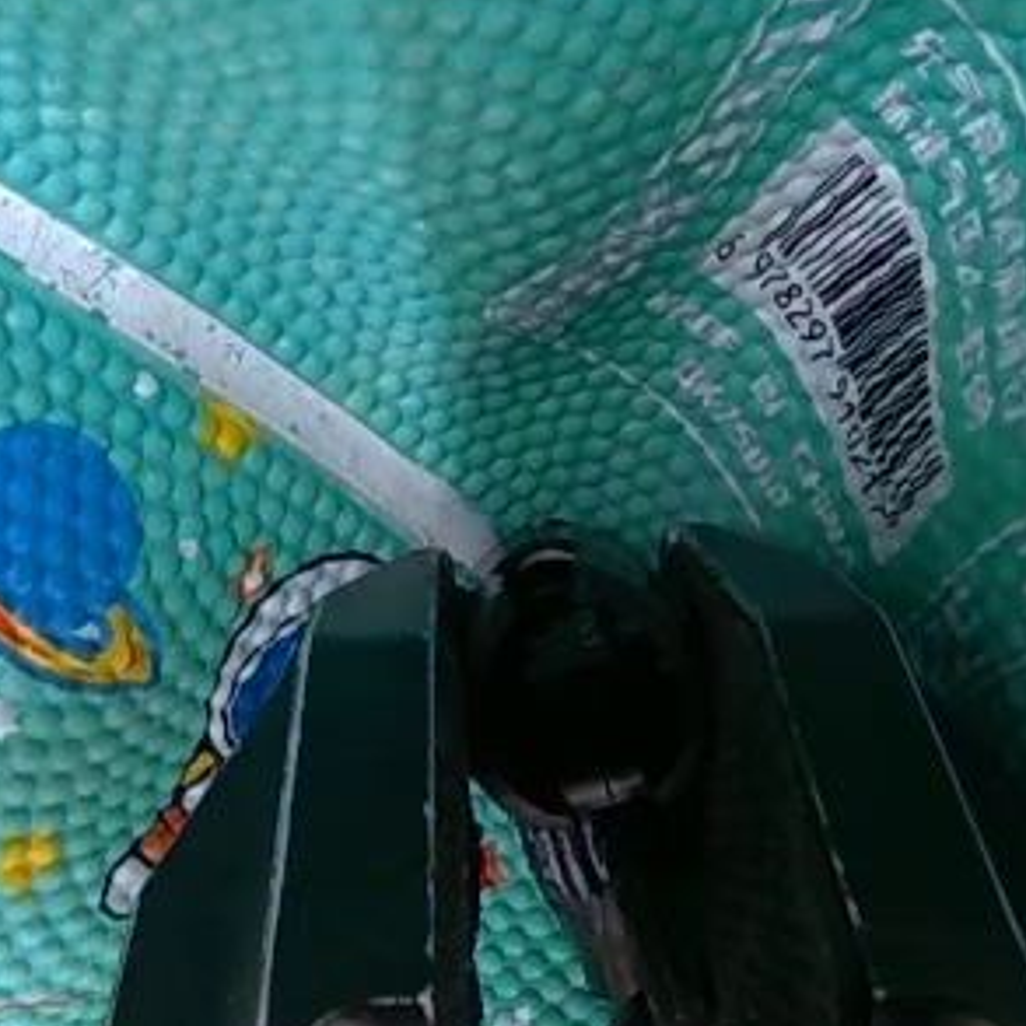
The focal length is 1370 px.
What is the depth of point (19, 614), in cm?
9.0
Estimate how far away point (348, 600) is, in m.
0.084
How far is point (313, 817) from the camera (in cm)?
6.9
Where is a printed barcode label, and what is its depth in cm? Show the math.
Position in the image: (842, 337)
Endpoints: (776, 175), (954, 476)
Apparent span = √((954 - 776)² + (476 - 175)²) = 350 px
Physical span ≈ 2.1 cm
Distance from the camera = focal length × physical span / apparent span = 1370 × 2.1 / 350 = 8.2 cm
